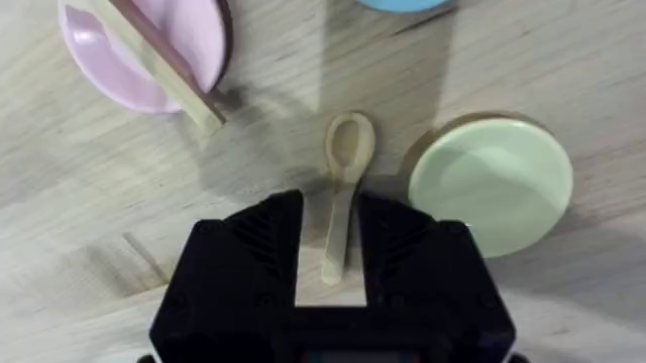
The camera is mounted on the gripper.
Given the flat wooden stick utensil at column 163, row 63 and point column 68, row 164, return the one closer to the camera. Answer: The flat wooden stick utensil at column 163, row 63.
